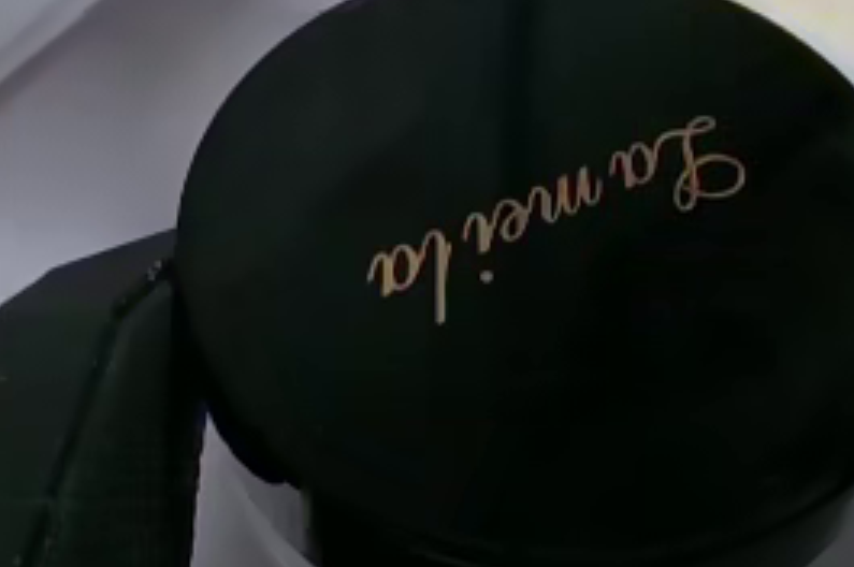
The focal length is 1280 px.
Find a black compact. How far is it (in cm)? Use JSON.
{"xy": [555, 259], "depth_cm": 8.0}
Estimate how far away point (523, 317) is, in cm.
7.8
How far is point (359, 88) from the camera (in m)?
0.089
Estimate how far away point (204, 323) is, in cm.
7.9
